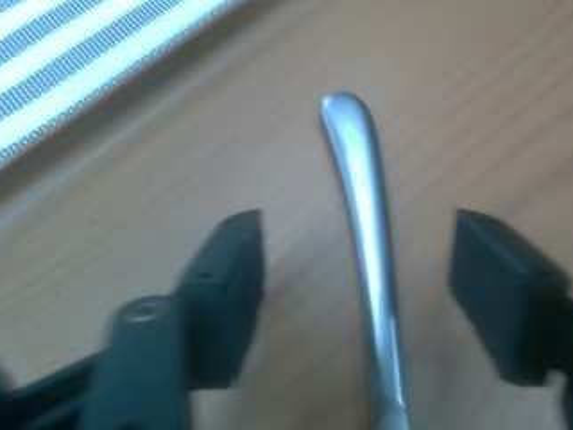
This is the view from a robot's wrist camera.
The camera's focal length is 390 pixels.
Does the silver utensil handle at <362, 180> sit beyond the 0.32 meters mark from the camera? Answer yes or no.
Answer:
No
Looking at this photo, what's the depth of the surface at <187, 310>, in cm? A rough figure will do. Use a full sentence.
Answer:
The surface at <187, 310> is at a depth of 7 centimeters.
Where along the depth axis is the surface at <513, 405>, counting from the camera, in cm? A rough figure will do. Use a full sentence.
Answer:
In camera coordinates, the surface at <513, 405> has a depth of 12 centimeters.
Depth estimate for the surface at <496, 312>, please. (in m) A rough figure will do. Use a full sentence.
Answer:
The camera sees the surface at <496, 312> at a depth of 0.08 meters.
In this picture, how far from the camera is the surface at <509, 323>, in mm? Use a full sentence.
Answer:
From where the picture was taken, the surface at <509, 323> is about 72 millimeters away.
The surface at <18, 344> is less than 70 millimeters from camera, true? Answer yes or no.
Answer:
No
